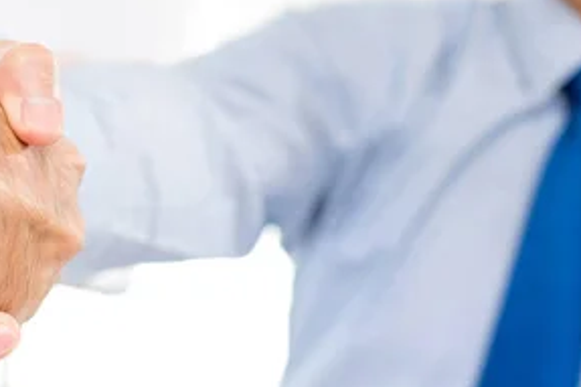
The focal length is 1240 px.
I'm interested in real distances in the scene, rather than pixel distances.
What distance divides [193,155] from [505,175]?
0.30 meters

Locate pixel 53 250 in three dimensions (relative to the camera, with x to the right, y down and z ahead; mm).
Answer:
(-122, 29, 638)

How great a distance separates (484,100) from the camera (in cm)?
110

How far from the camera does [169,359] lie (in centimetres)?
138

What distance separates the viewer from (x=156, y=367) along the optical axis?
4.49ft

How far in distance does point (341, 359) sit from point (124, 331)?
42cm

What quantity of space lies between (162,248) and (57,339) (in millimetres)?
496

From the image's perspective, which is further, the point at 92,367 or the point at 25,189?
the point at 92,367

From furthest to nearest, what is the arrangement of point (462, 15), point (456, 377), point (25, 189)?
point (462, 15), point (456, 377), point (25, 189)

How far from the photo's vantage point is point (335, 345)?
40.7 inches

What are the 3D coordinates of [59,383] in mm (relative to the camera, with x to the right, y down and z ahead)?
(-244, 201, 1313)

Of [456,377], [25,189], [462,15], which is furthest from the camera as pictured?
[462,15]

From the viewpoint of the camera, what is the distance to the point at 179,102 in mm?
946

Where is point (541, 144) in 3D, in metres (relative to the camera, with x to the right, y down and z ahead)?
(0.21, -0.04, 1.08)

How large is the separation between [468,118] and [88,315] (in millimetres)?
511

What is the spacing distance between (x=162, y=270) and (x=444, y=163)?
46cm

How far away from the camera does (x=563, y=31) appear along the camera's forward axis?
1.10 meters

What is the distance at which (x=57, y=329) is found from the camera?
1.35m

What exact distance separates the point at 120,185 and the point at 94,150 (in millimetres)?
32

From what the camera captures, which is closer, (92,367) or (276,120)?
(276,120)

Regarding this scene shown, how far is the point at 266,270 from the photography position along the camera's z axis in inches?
56.9

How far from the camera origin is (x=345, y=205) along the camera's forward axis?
111 cm
